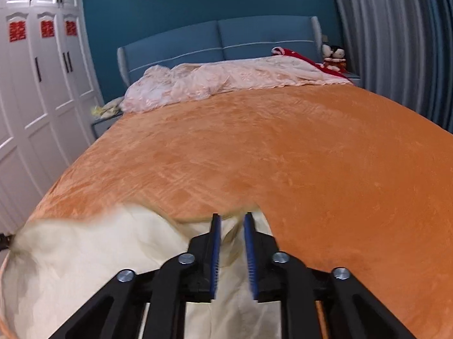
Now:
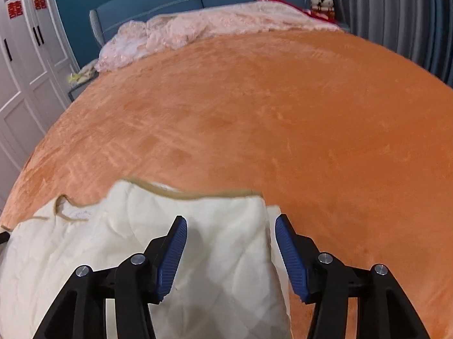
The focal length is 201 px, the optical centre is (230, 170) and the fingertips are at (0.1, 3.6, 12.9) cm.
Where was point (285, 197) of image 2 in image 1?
[290, 247]
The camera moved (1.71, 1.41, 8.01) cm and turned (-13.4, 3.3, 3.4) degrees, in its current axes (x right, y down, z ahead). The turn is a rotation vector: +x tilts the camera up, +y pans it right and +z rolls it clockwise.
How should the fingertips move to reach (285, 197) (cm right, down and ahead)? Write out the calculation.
In image 1: (290, 247)
Lens distortion: small
With the camera's turn undone = (290, 247) rotated by (13.4, -3.3, -3.4) degrees = (277, 193)
Disparity in x = 277 − 285 = -8 px, too small to triangulate
Depth ≈ 21.7 cm
Right of the camera ≈ 6.1 cm
Down from the camera ≈ 3.0 cm
Offset = (right, down, depth) − fingertips = (6.1, 3.0, 21.7) − (0.1, 3.6, 12.9) = (6.0, -0.6, 8.8) cm
Is that point where the fingertips would close? no
